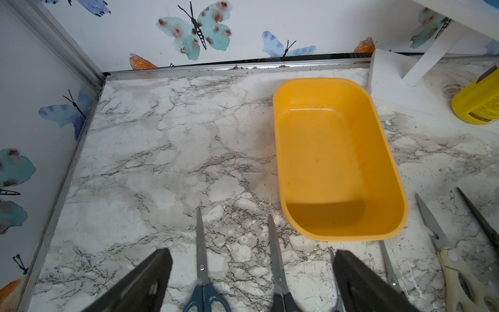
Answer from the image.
- the storage box at (324, 151) forward distance from tips along the gripper's axis: 0.229 metres
- lateral correction for the storage box at (324, 151): right
